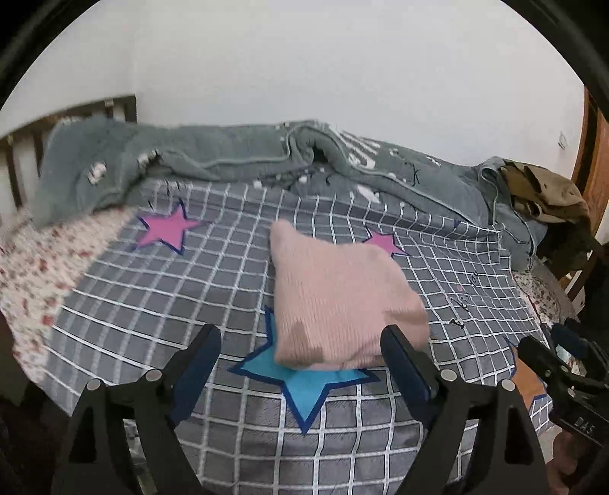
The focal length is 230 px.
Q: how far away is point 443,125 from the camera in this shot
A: Somewhere near 71.4 cm.
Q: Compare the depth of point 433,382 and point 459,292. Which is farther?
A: Point 459,292 is deeper.
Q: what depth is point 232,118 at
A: Roughly 79.2 cm.
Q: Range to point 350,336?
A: About 24.4 cm from the camera.
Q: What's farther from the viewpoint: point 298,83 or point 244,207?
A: Looks like point 298,83.
